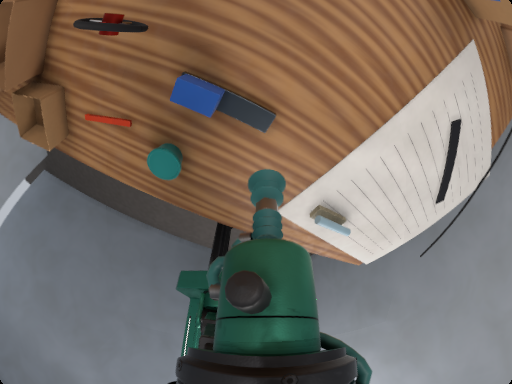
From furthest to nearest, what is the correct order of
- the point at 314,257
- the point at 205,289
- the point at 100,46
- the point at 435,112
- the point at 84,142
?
the point at 314,257 > the point at 205,289 > the point at 84,142 > the point at 435,112 > the point at 100,46

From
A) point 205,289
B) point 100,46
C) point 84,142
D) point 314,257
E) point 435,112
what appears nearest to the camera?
point 100,46

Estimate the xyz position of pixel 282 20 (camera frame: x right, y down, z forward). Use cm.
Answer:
(5.0, -32.2, 25.5)

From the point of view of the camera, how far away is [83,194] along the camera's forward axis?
1.666 m

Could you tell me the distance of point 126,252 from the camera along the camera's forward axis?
1.619 metres

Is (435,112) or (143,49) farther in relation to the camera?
(435,112)

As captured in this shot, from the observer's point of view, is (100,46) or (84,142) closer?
(100,46)

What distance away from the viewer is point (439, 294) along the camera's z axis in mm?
734

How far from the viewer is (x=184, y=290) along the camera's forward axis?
77.2 centimetres

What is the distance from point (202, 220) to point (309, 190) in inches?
59.08

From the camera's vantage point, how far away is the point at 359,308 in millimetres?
1305

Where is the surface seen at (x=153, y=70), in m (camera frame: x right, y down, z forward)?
(-0.225, -0.267, 0.319)

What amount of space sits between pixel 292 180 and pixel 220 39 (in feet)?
1.282

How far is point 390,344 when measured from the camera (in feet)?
2.815

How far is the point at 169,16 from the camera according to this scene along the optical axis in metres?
0.239

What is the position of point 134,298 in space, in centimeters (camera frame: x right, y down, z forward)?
(-116.0, 101.7, 137.1)

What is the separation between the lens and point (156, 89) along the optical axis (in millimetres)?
350

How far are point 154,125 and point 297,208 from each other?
47.4cm

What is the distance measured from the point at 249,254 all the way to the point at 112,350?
6.668ft

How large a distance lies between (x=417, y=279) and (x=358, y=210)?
1.100 m

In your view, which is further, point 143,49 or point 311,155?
point 311,155

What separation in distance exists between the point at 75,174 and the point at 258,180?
96.73 inches

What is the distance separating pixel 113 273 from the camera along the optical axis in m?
1.401
